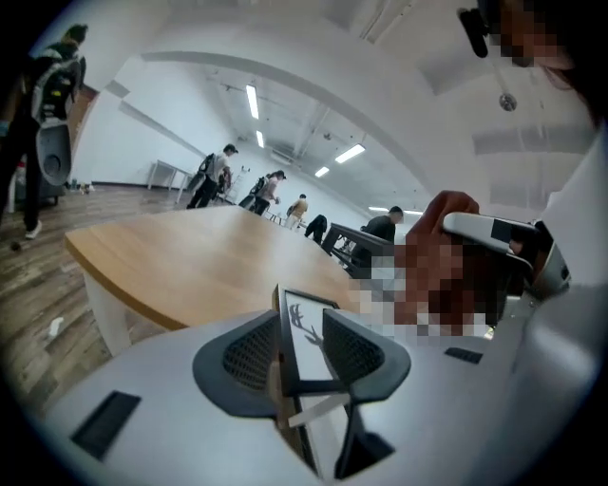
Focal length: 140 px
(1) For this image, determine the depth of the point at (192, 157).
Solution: around 361 centimetres
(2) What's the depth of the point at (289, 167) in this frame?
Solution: around 586 centimetres
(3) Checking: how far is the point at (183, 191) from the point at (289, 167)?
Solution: around 431 centimetres
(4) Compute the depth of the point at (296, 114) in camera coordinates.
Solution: around 317 centimetres
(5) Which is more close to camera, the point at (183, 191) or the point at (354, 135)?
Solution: the point at (354, 135)
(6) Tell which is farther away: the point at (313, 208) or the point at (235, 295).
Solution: the point at (313, 208)
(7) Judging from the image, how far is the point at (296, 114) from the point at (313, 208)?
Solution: around 366 centimetres
